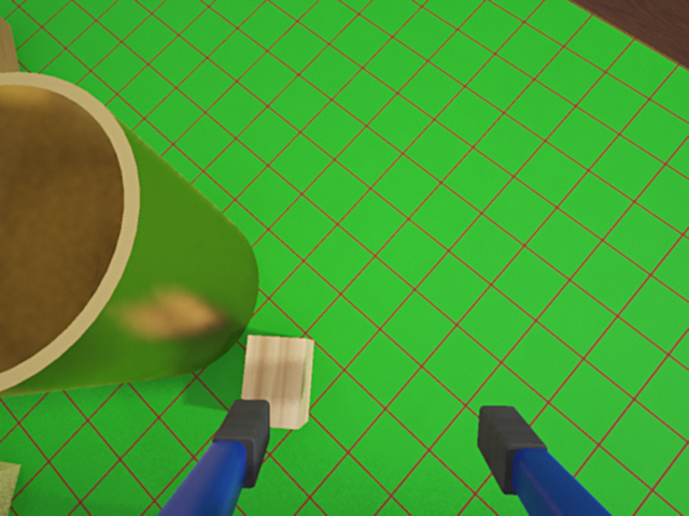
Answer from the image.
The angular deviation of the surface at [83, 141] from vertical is 0°.
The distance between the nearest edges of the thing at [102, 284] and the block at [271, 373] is 1 centimetre.
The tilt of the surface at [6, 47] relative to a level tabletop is 90°.
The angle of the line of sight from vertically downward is 14°.
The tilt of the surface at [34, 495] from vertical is 90°.
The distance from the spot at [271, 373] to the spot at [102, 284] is 9 centimetres.
